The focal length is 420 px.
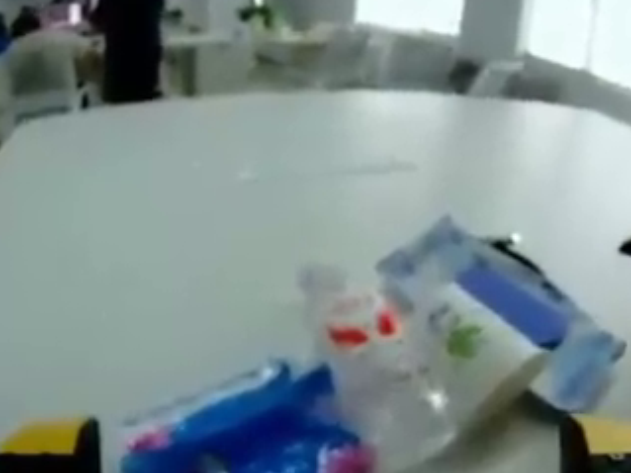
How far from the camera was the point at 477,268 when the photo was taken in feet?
1.225

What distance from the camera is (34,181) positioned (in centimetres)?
55.2

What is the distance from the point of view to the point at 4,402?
8.76 inches

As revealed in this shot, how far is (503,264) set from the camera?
374 millimetres

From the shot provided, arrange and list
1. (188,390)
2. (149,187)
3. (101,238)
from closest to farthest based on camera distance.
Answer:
(188,390) → (101,238) → (149,187)

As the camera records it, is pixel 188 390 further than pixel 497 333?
Yes

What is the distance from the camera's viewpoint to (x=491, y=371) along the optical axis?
0.701 ft

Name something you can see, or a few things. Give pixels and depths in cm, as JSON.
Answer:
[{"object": "blue packet", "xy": [244, 464], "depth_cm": 20.2}, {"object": "white table", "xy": [173, 256], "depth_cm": 39.9}, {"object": "paper cup", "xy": [400, 365], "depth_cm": 23.9}]

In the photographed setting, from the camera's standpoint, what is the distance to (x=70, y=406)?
23.3 cm

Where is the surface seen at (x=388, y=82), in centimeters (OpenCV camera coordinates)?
(46.1, -98.4, 252.3)

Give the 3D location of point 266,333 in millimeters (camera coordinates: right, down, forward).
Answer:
(-38, 75, 318)

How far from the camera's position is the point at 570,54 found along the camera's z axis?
2.201 meters

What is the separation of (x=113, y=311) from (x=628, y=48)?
276.8cm

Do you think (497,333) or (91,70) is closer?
(497,333)

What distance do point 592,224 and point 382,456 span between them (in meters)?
0.514

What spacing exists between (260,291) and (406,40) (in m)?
2.509

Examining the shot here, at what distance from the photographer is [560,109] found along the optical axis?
4.879ft

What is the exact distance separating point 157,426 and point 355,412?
0.407 feet
